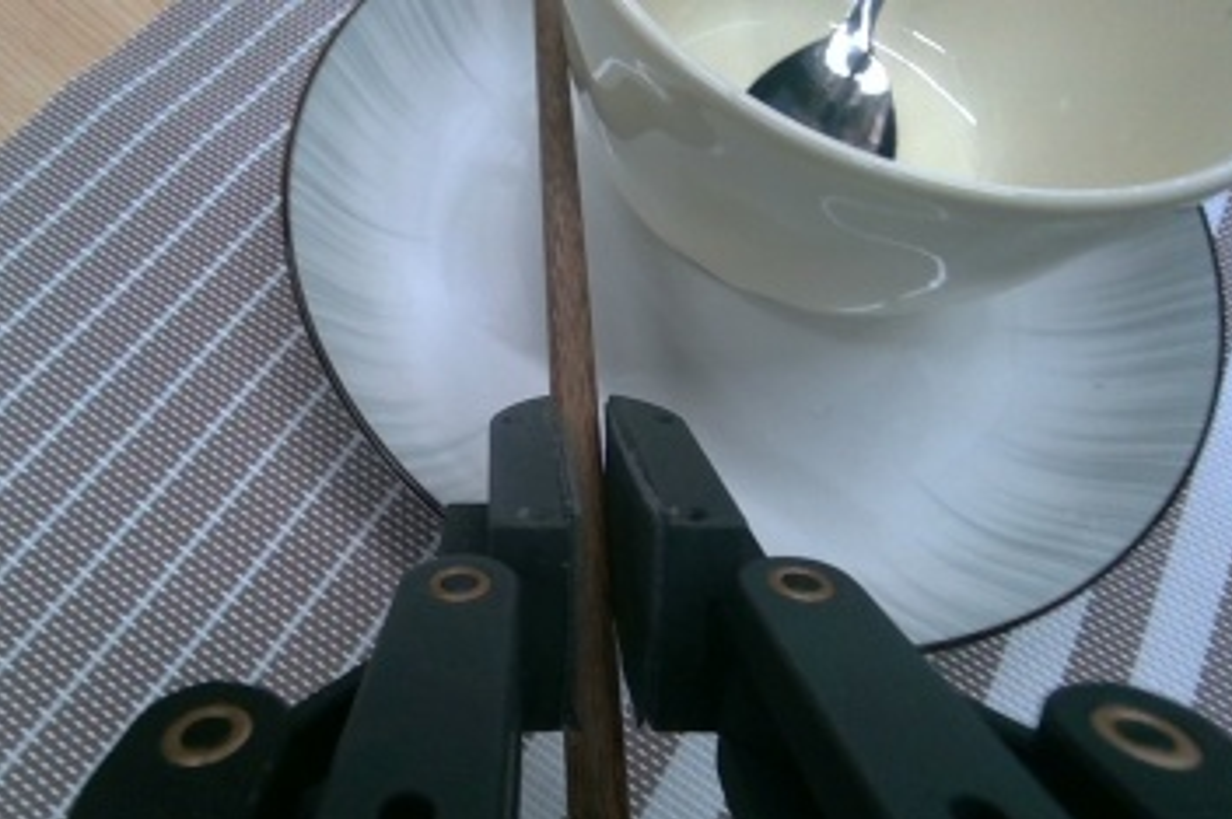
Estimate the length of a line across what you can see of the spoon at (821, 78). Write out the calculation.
Actual span ≈ 2.4 cm
Edges: (761, 78), (887, 78)
Span in pixels = 887 - 761 = 126 px
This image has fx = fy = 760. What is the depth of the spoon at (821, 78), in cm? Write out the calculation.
Depth = focal length · actual span / span in pixels = 760 · 2.4 / 126 = 14.5 cm
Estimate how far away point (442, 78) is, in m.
0.172
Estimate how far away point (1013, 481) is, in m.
0.145
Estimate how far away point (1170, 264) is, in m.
0.149
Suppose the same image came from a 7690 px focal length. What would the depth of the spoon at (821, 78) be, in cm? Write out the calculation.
Depth = focal length · actual span / span in pixels = 7690 · 2.4 / 126 = 146.5 cm
